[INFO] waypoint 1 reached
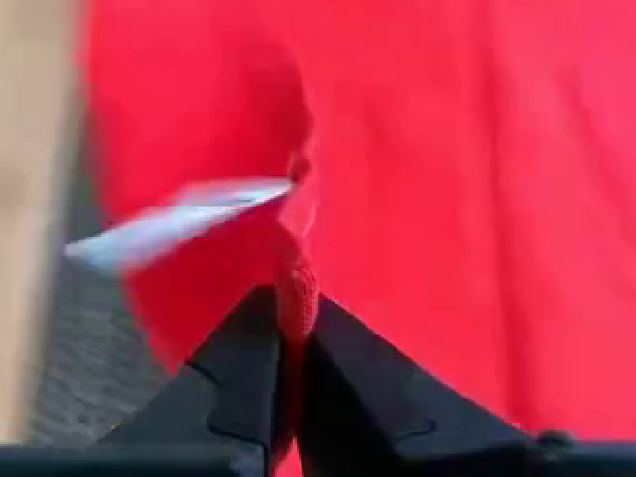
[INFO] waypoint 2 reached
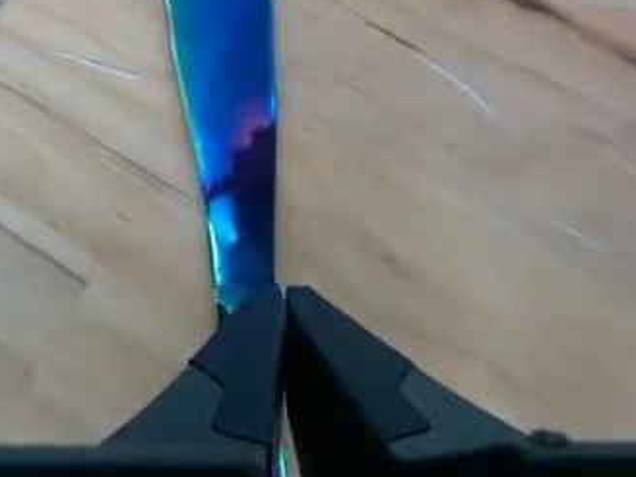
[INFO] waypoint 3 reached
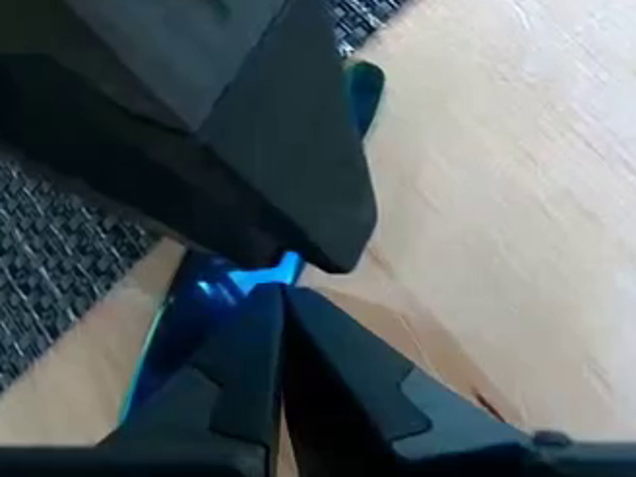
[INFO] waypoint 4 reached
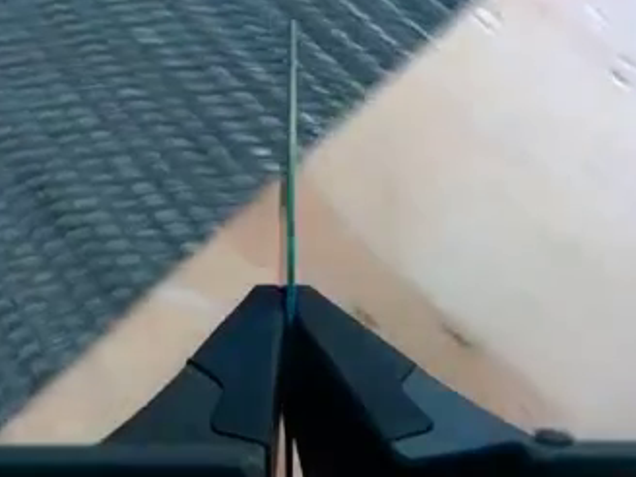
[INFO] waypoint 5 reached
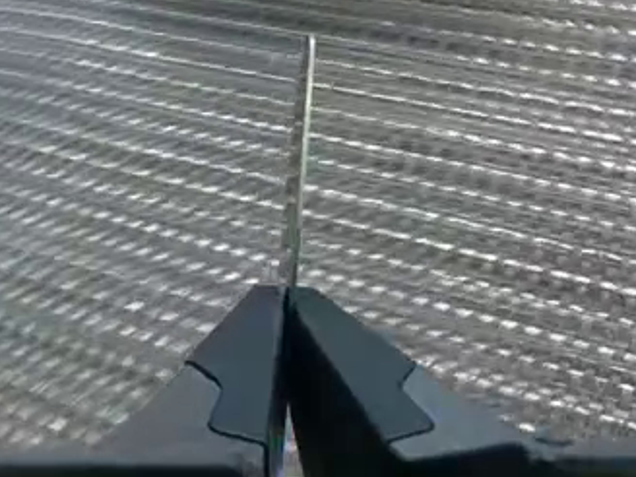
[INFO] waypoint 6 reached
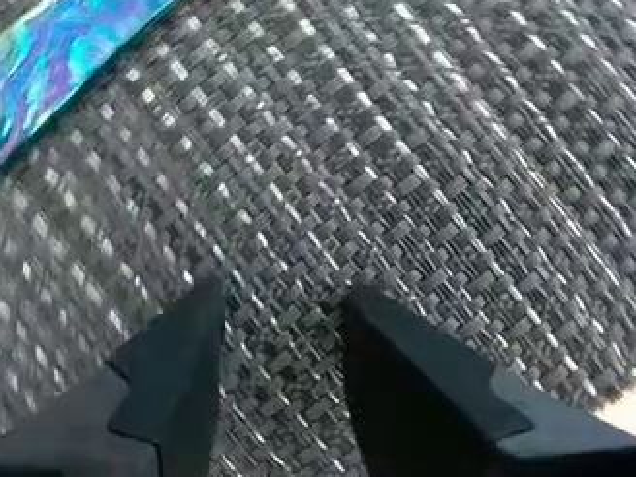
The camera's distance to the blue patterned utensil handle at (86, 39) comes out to 0.103 meters.
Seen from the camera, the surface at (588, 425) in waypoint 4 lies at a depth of 0.146 meters.
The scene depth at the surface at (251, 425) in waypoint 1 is 0.062 meters.
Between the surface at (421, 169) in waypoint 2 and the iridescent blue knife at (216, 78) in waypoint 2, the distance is 0.045 meters.
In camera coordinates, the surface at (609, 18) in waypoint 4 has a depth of 0.165 meters.
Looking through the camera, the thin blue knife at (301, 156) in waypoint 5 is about 0.177 meters away.
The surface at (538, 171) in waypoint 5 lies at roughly 0.168 meters from the camera.
